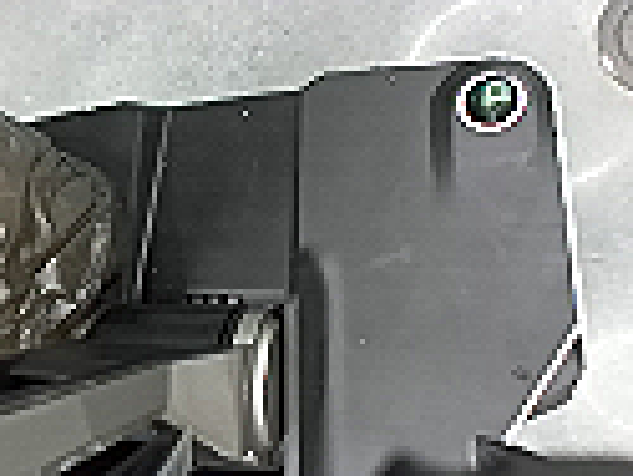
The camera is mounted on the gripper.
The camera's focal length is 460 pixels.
What is the depth value of the spot at [245, 53]? Roughly is fine. Use a full sentence.
=> From the viewpoint of this photo, the spot at [245, 53] is 75 centimetres away.
camera to the spot at [119, 427] distance pls
Roughly is fine. Use a full sentence.
=> From the lens, the spot at [119, 427] is about 22 centimetres away.
What is the true 3D distance from the spot at [245, 53] to the spot at [326, 392]? Roughly is fine. Use a full sentence.
=> The distance of the spot at [245, 53] from the spot at [326, 392] is about 58 centimetres.
How far away from the viewer does the spot at [488, 387] sit? Roughly is fine. Use a full sentence.
=> The distance between the lens and the spot at [488, 387] is 38 centimetres.
Which of these two is further from the camera: the spot at [119, 78], the spot at [402, 265]? Use a full sentence.
=> Of the spot at [119, 78] and the spot at [402, 265], the camera is farther from the spot at [119, 78].
The spot at [326, 392] is how far from the camera? Roughly is fine. Use a full sentence.
=> The spot at [326, 392] has a depth from the camera of 39 centimetres.
From this vantage point, how far off is the spot at [301, 245]? Roughly is fine. Use a full sentence.
=> In this image, the depth of the spot at [301, 245] is roughly 42 centimetres.
Please determine how far apart the spot at [301, 245] and the spot at [402, 265] are. Roughly is fine. Use a full sentence.
=> The segment joining the spot at [301, 245] and the spot at [402, 265] has a length of 9 centimetres.
